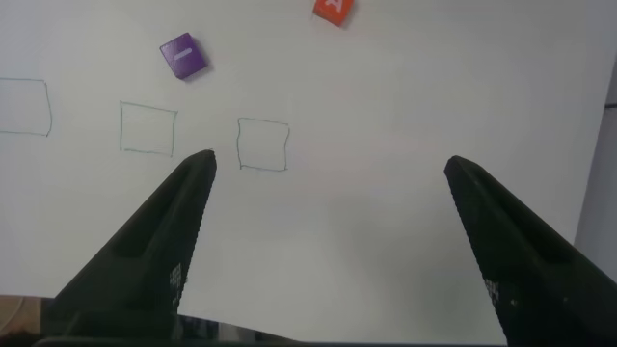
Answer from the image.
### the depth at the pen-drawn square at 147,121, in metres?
0.298

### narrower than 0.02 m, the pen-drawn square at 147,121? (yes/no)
No

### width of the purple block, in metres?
0.030

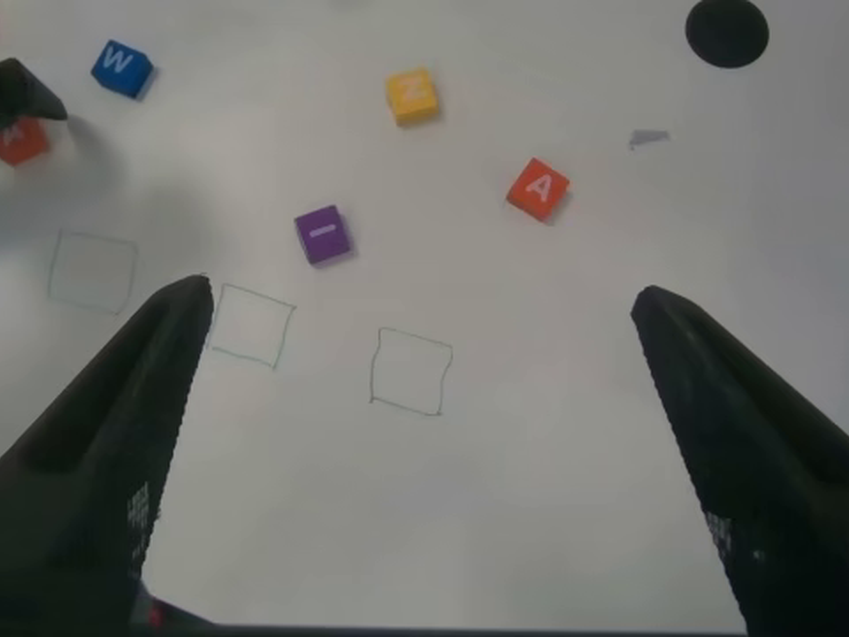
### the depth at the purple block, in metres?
0.378

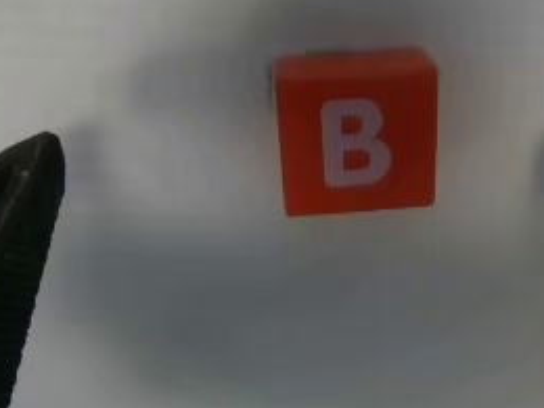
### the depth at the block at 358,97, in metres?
0.124

